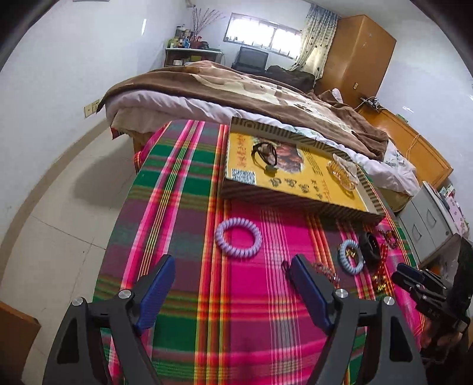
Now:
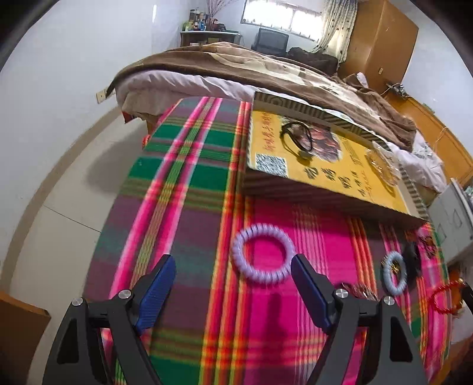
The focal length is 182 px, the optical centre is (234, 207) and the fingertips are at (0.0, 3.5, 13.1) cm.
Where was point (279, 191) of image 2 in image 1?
[250, 195]
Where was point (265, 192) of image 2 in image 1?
[239, 196]
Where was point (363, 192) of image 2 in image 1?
[321, 196]
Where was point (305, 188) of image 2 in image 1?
[270, 193]
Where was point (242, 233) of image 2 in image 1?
[222, 224]
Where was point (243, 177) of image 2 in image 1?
[222, 185]
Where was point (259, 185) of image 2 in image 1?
[234, 191]
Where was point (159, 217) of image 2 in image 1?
[161, 215]
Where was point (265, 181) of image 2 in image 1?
[239, 188]
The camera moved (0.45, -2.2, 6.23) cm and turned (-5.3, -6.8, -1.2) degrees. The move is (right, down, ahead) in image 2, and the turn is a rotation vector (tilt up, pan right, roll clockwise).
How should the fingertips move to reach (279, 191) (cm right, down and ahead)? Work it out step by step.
Same point in image 1: (250, 195)
Lens distortion: small
Without the rotation = (250, 195) rotated by (5.3, 6.8, 1.2) degrees = (273, 178)
Disparity in y = 178 - 191 = -13 px
Pixels from centre = 178 - 207 = -29 px
Depth = (focal length · move down - pixels from centre · move ahead) / disparity = (182 · (-2.2) - (-29) · 6.23) / (-13) = (-400.4 - (-180.67)) / (-13) = -219.73 / (-13) = 16.9 cm
Right of the camera = (x - centre x) · depth / focal length = (279 - 234) · 16.9 / 182 = 4.2 cm
Down from the camera = (y - centre y) · depth / focal length = (191 - 207) · 16.9 / 182 = -1.5 cm
Offset = (right, down, depth) - fingertips = (4.2, -1.5, 16.9) - (0.0, 3.5, 13.1) = (4.2, -5.0, 3.8) cm
Would closing now pinch that exact spot? no
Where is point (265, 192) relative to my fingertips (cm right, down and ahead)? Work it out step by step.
Same point in image 1: (239, 196)
Lens distortion: small
Without the rotation = (239, 196) rotated by (5.3, 6.8, 1.2) degrees = (261, 179)
Disparity in y = 179 - 192 = -13 px
Pixels from centre = 179 - 207 = -28 px
Depth = (focal length · move down - pixels from centre · move ahead) / disparity = (182 · (-2.2) - (-28) · 6.23) / (-13) = (-400.4 - (-174.44)) / (-13) = -225.96 / (-13) = 17.4 cm
Right of the camera = (x - centre x) · depth / focal length = (265 - 234) · 17.4 / 182 = 3.0 cm
Down from the camera = (y - centre y) · depth / focal length = (192 - 207) · 17.4 / 182 = -1.4 cm
Offset = (right, down, depth) - fingertips = (3.0, -1.4, 17.4) - (0.0, 3.5, 13.1) = (3.0, -4.9, 4.3) cm
Would closing now pinch that exact spot? no
